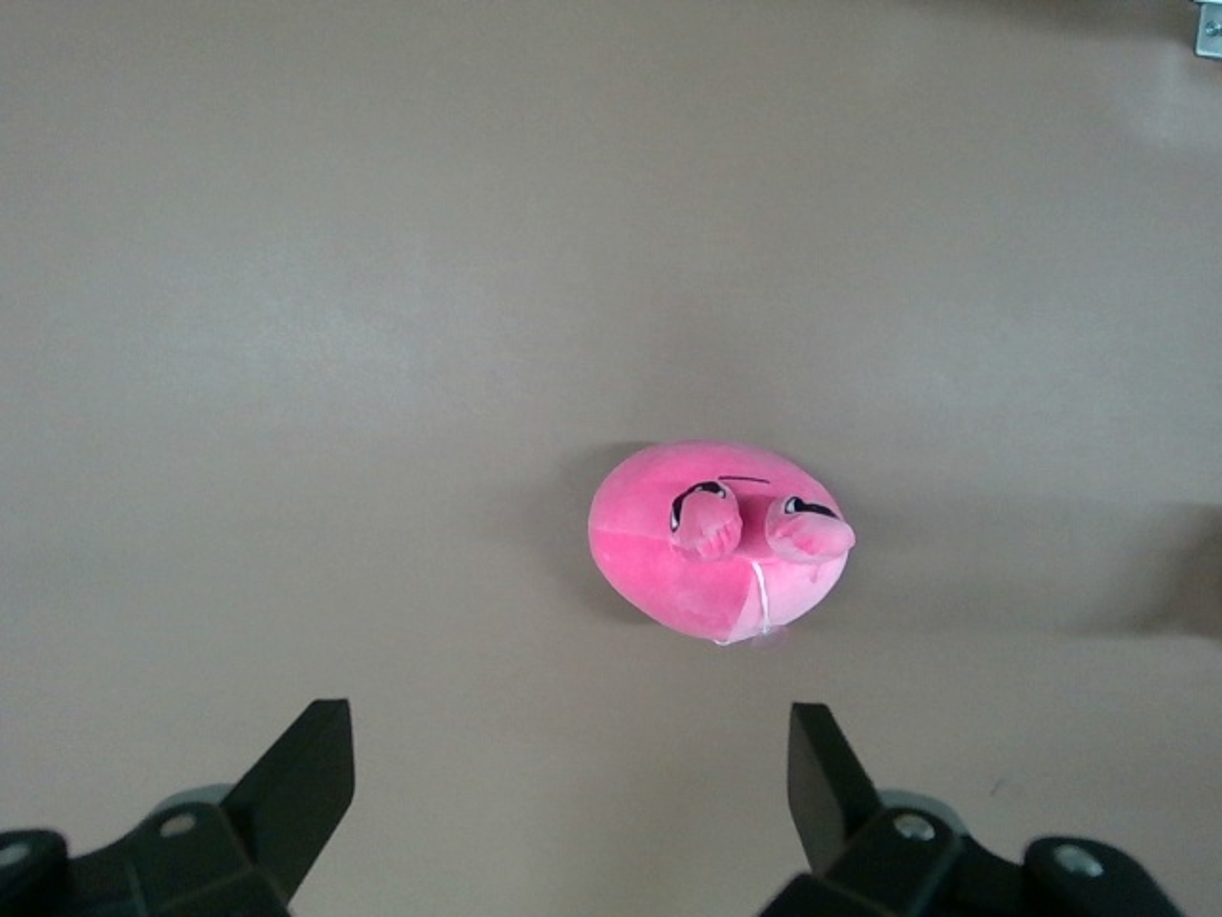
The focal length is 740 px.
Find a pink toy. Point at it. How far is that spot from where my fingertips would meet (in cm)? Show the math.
Where the fingertips would meet: pixel (570, 746), depth ≈ 16.4 cm
Pink toy: pixel (715, 535), depth ≈ 43.6 cm
Ahead = object depth - fingertip depth = 43.6 - 16.4 = 27.2 cm
Right of the fingertips ≈ 6.8 cm
Down from the fingertips ≈ -2.2 cm
Straight-line distance = √(ahead² + right² + down²) = √(27.2² + 6.8² + (-2.2)²) = 28.1 cm
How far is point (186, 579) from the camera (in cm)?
61.8
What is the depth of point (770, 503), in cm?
48.2
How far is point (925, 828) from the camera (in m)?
0.100
